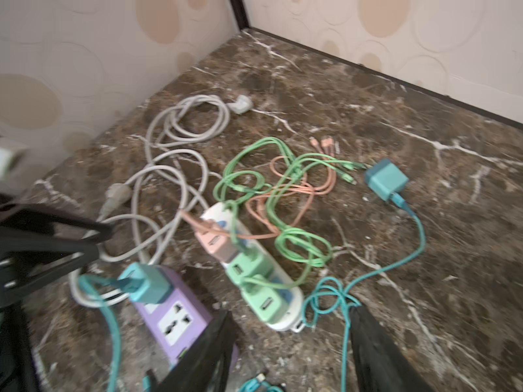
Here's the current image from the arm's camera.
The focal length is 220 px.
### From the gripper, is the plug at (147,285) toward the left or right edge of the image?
left

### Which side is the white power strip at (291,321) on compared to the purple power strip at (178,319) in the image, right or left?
right

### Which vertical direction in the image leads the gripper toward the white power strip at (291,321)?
down

